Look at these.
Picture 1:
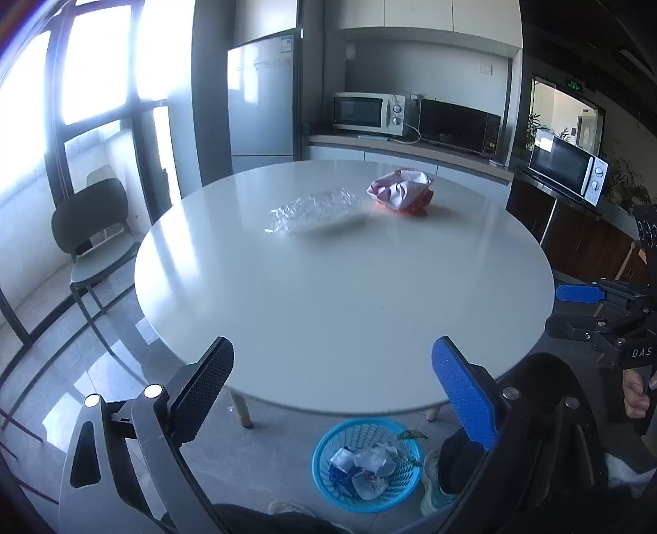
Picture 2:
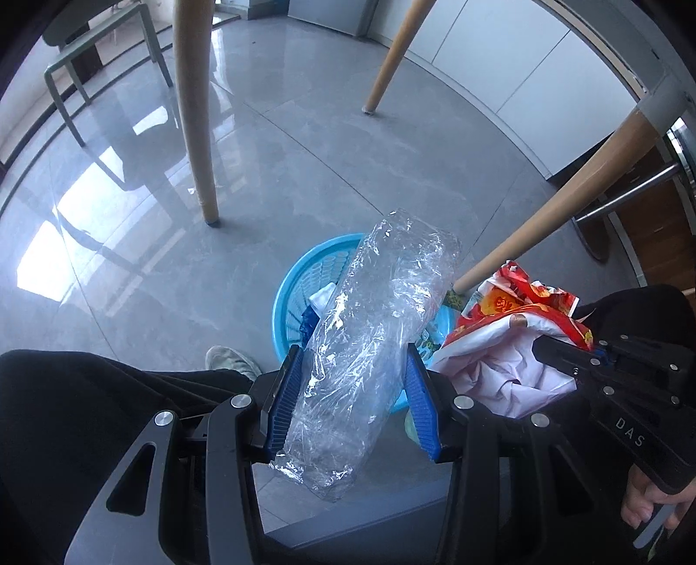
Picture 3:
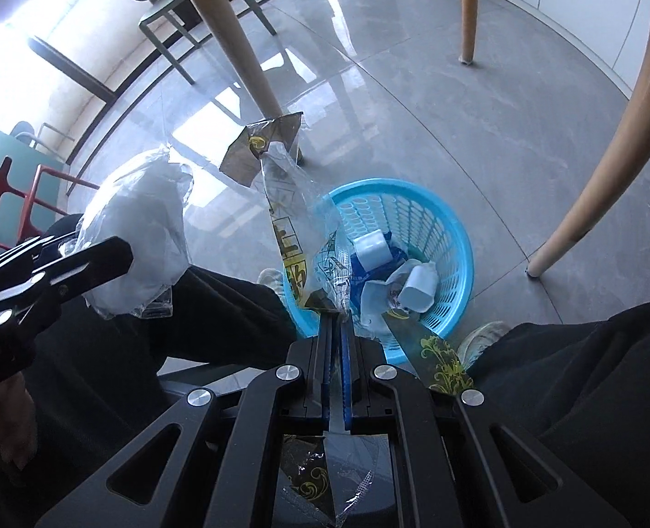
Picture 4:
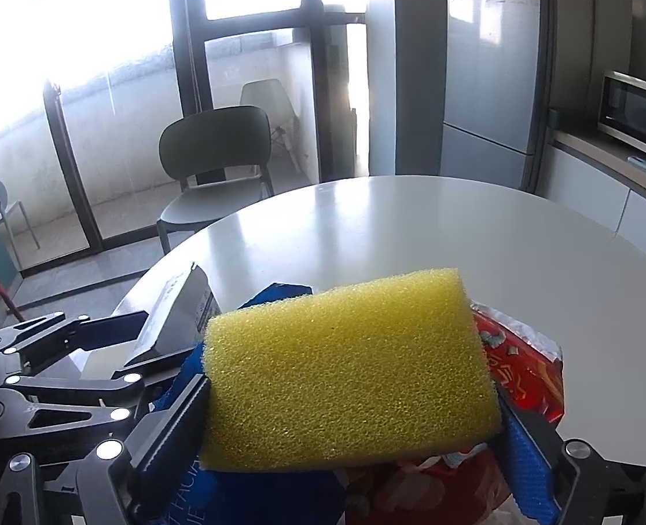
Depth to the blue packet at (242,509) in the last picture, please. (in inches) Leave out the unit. 3.8
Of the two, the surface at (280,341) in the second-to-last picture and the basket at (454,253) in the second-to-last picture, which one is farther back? surface at (280,341) in the second-to-last picture
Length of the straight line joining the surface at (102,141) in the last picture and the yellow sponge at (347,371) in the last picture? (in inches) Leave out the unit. 92.2
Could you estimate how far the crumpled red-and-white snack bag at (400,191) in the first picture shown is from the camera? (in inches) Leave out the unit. 15.4
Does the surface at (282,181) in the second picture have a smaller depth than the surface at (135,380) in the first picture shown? yes
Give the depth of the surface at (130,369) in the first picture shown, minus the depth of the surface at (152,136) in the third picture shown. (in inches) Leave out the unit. -8.6
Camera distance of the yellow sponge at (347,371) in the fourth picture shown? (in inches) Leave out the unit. 4.0
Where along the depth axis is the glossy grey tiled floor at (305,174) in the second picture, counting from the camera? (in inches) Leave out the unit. 27.3
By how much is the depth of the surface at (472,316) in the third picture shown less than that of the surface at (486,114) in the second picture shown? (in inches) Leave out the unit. 15.8
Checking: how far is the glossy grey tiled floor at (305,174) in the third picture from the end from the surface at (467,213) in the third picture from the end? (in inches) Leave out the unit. 20.4
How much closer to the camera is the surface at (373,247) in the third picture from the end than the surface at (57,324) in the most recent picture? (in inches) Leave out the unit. 1.5
